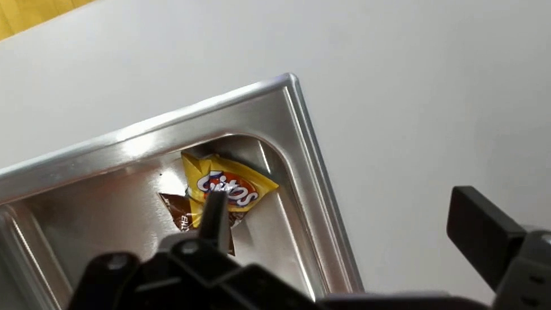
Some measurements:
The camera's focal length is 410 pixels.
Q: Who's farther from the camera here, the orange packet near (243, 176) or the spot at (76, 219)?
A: The spot at (76, 219) lies farther out.
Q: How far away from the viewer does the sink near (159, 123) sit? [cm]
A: Depth: 37.7 cm.
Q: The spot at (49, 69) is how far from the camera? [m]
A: Roughly 0.377 m.
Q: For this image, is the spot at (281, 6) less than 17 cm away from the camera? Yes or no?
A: No
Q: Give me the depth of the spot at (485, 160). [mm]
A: It's 354 mm away.
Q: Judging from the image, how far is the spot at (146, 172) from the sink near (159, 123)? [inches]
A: It comes to 4.7 in.
